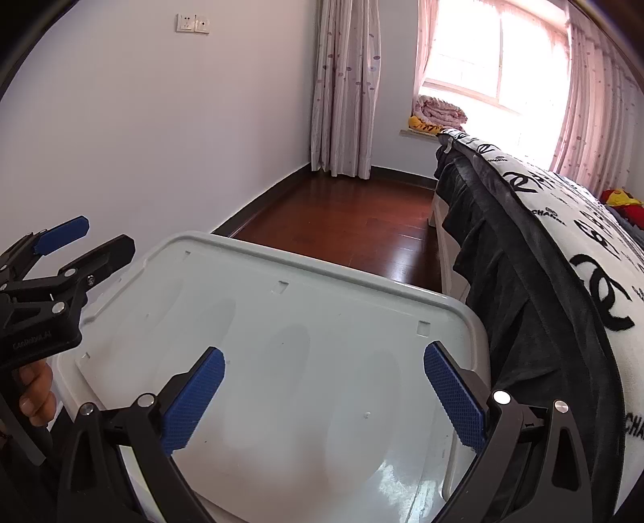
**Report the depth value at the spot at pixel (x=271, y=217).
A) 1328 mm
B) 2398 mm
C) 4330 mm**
A

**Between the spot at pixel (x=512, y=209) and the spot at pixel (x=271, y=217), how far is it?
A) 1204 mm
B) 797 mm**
A

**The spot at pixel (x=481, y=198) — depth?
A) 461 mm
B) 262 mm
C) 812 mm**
A

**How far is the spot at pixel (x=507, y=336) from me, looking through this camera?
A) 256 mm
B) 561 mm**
A

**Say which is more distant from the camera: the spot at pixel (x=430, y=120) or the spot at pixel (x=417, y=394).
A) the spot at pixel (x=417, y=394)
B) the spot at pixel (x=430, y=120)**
B

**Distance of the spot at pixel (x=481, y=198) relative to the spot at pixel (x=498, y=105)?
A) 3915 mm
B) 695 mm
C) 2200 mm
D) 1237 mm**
C

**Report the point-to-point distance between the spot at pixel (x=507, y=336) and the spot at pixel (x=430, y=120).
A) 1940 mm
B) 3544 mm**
A

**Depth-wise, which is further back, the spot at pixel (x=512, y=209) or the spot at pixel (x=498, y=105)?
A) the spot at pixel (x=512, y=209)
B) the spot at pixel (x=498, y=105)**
B

